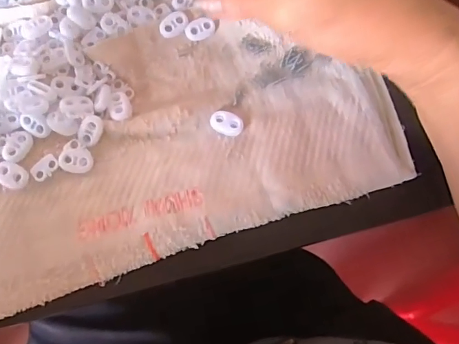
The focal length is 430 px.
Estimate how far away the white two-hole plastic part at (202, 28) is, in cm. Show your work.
Endpoints: (184, 29), (216, 29)
Physical size ≈ 2.3 cm
Size in the image = 216 − 184 = 32 px
Distance from the camera = focal length × physical size / size in the image = 430 × 2.3 / 32 = 30.9 cm
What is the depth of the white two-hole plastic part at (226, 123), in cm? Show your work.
Endpoints: (209, 123), (243, 123)
Physical size ≈ 2.3 cm
Size in the image = 243 − 209 = 34 px
Distance from the camera = focal length × physical size / size in the image = 430 × 2.3 / 34 = 29.1 cm
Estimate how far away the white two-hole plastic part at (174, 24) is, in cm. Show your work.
Endpoints: (159, 24), (188, 24)
Physical size ≈ 2.1 cm
Size in the image = 188 − 159 = 29 px
Distance from the camera = focal length × physical size / size in the image = 430 × 2.1 / 29 = 31.1 cm
